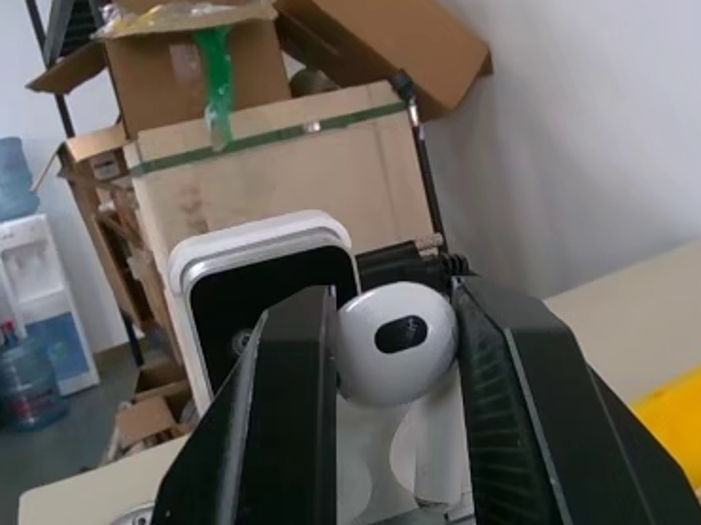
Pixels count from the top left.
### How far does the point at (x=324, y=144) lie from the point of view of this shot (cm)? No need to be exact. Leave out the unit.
103

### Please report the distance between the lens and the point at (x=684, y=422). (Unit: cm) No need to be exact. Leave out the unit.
37

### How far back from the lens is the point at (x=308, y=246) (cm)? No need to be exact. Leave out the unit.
18

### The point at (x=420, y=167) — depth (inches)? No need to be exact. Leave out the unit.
43

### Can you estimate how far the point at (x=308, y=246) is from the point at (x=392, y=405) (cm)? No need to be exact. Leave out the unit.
9

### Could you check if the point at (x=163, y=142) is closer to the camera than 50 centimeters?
nope

